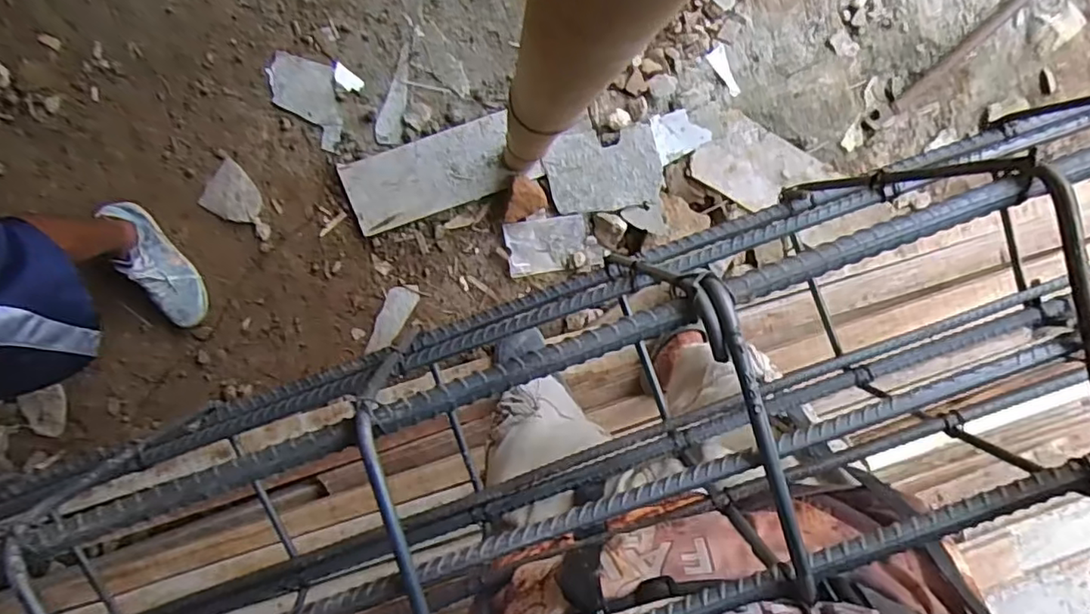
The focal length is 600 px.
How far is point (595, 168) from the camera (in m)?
1.258
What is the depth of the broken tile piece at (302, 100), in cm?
124.0
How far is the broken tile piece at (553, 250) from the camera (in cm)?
130.9
